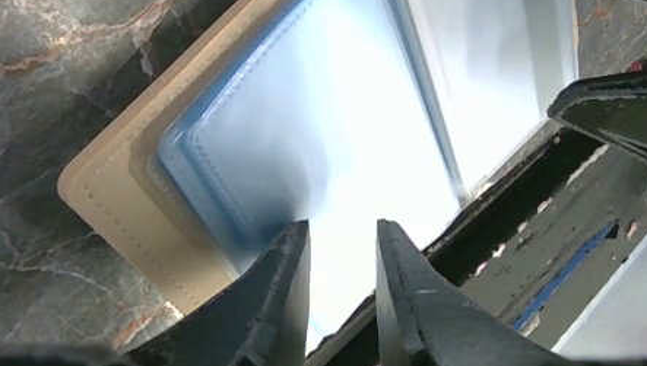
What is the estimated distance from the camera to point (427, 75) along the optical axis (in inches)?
6.12

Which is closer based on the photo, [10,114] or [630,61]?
[10,114]

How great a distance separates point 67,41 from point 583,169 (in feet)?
0.791

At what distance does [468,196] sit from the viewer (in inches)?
7.63

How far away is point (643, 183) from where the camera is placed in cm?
34.5

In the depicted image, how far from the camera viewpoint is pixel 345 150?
0.149 m

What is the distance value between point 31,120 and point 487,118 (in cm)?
12.1

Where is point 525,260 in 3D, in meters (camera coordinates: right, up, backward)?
(0.089, -0.034, -0.276)

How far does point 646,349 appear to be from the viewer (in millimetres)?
533

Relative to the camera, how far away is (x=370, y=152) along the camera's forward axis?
0.510ft

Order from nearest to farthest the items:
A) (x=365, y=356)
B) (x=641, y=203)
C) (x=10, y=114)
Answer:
(x=10, y=114) → (x=365, y=356) → (x=641, y=203)

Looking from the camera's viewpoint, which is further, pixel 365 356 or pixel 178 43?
pixel 365 356

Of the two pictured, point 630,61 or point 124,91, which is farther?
point 630,61

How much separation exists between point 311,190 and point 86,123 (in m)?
0.053

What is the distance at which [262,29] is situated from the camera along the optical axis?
121 millimetres

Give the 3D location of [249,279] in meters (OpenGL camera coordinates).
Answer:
(-0.012, -0.016, -0.106)

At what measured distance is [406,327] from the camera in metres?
0.085

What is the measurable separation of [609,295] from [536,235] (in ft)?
0.495

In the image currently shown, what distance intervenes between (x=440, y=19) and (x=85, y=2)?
8.2 cm

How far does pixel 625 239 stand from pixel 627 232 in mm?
11

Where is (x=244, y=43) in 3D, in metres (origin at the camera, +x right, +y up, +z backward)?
(-0.015, 0.027, -0.121)

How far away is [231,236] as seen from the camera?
13.4 cm

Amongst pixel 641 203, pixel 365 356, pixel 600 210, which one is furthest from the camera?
pixel 641 203
